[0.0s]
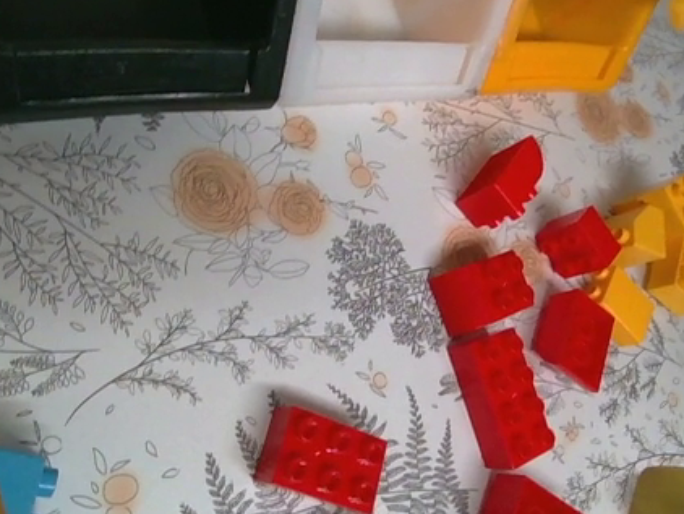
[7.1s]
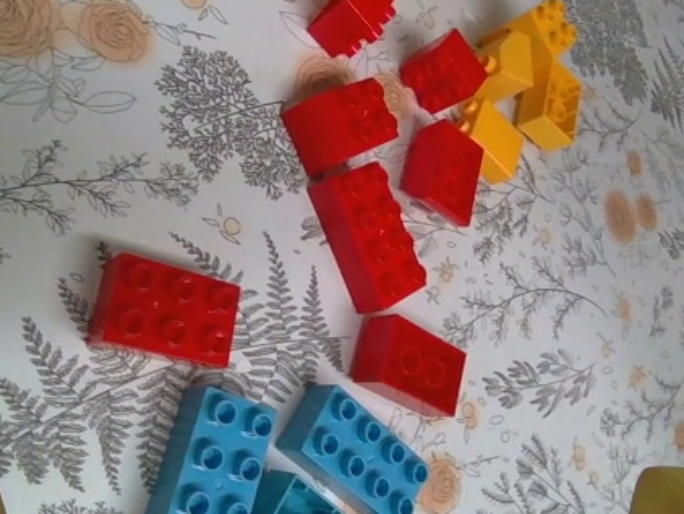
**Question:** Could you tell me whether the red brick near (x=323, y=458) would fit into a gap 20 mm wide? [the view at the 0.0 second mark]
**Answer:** No.

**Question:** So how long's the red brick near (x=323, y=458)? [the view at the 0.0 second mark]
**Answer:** ~51 mm.

